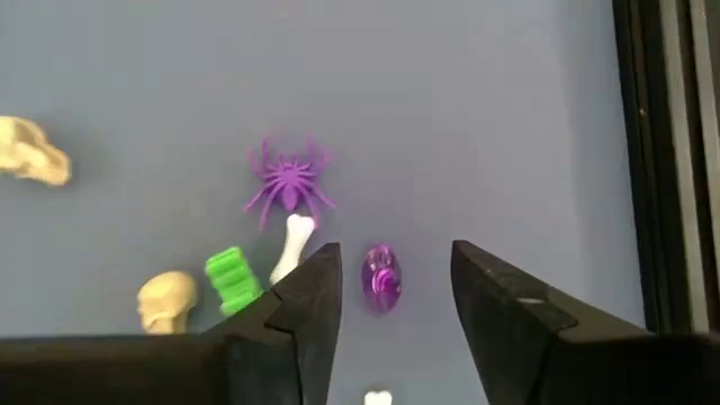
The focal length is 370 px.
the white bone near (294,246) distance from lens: 123 millimeters.
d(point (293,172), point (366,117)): 33 millimeters.
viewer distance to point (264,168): 125 millimeters.
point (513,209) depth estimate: 140 millimeters.
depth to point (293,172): 125 millimeters.
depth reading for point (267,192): 125 millimeters.
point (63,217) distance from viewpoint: 114 millimeters.
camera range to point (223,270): 112 millimeters.
